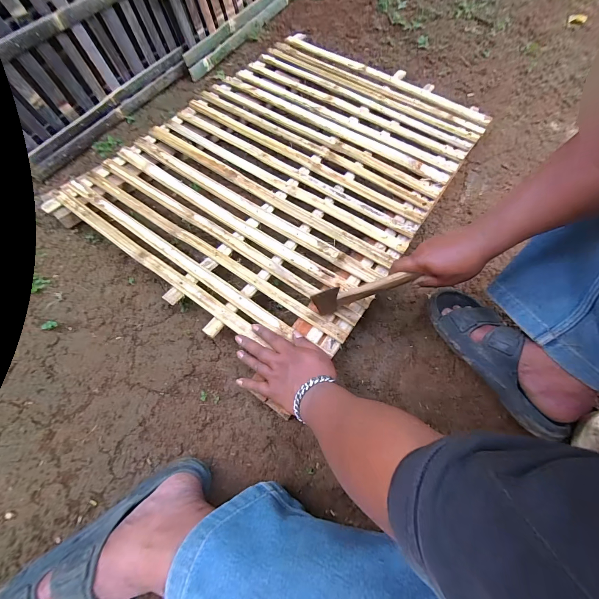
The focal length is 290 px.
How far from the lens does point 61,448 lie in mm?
453

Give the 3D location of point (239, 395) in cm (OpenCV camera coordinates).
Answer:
(-10.2, 16.5, 49.2)

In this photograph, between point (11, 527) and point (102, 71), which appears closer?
point (11, 527)

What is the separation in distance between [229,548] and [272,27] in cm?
137.7

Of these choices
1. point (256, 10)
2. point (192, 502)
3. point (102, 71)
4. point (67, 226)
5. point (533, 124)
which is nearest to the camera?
point (192, 502)

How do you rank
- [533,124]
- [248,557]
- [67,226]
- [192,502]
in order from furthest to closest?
[533,124]
[67,226]
[192,502]
[248,557]

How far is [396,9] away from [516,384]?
134.8 cm

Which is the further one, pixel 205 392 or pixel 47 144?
pixel 47 144

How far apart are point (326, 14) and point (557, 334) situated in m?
1.262

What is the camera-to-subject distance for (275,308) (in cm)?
56.1

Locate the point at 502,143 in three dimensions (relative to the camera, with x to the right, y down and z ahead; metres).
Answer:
(0.563, -0.433, 0.794)

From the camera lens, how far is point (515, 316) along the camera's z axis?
0.464 m

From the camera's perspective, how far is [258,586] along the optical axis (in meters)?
0.256

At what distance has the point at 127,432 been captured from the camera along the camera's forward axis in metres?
0.466

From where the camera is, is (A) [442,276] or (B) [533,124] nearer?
(A) [442,276]

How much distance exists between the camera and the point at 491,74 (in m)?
0.920

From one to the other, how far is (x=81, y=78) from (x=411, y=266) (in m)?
0.872

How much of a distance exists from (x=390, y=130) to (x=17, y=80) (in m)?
0.823

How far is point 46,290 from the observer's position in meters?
0.556

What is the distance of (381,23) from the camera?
1.034m

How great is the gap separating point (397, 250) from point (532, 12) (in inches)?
52.26

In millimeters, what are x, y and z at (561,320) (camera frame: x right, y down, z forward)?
(380, 30, 416)

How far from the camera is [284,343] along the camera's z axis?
458 millimetres
